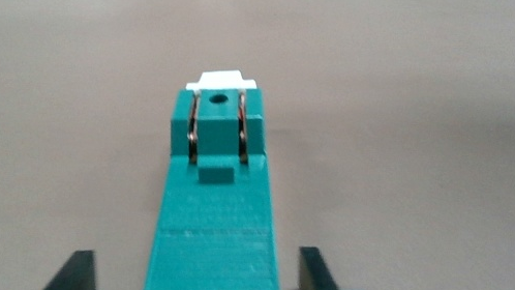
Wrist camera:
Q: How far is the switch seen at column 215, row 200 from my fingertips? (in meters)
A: I'd put it at 0.034 meters.
